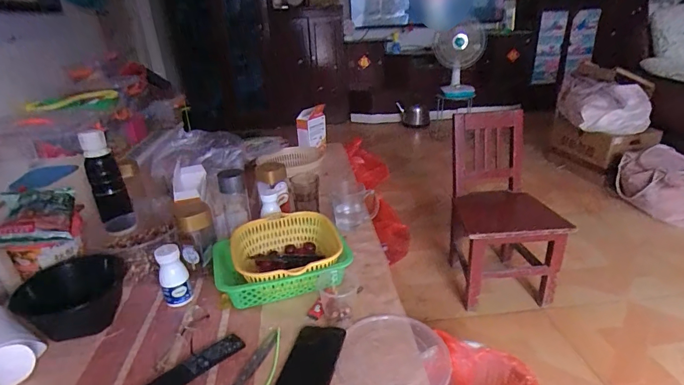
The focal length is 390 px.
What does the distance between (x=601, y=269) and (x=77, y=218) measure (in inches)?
64.95

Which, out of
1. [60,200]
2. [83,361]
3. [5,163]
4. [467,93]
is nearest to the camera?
[83,361]

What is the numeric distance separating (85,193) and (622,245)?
1.915 meters

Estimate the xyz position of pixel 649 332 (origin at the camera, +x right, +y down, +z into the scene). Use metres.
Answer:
(0.906, 0.414, 1.150)

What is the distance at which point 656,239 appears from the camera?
154.9cm

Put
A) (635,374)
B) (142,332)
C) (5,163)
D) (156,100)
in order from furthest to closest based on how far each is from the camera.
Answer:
(156,100) → (5,163) → (635,374) → (142,332)

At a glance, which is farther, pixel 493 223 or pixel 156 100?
pixel 156 100

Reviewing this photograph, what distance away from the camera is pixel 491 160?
1347 millimetres

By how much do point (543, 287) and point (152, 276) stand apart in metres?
1.103

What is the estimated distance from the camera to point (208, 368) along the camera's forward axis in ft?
1.853

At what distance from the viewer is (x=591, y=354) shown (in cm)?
106.5

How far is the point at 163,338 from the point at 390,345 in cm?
36.0

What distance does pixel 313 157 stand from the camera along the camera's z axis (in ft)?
4.153

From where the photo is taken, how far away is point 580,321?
117.0 cm

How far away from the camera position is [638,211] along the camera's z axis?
1698 millimetres

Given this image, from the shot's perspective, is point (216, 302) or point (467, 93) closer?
point (216, 302)

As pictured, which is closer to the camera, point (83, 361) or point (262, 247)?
point (83, 361)

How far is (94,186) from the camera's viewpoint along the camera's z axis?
918 millimetres

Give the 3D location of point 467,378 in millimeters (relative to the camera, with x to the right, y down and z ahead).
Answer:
(273, 404, 850)

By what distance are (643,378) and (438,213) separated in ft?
3.186

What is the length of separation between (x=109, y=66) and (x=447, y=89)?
6.851ft

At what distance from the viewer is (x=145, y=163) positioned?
1198 millimetres

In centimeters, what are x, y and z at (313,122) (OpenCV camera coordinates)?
(-9.9, -24.4, 135.7)
